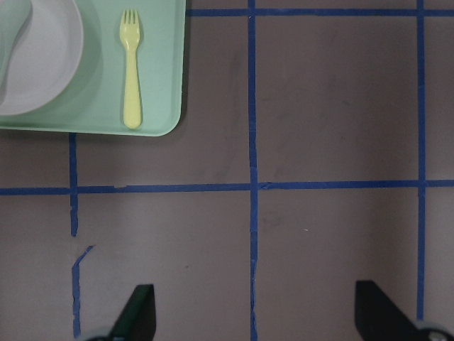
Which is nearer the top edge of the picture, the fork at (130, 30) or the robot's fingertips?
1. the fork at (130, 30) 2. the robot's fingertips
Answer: 1
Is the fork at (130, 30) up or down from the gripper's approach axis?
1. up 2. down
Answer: 1
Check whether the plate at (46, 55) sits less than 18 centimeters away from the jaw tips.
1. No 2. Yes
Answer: 1
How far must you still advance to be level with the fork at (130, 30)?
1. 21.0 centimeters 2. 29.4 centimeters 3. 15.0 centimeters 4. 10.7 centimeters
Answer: 2
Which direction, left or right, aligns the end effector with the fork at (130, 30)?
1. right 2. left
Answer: 2
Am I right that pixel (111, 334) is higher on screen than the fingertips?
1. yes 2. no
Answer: 2
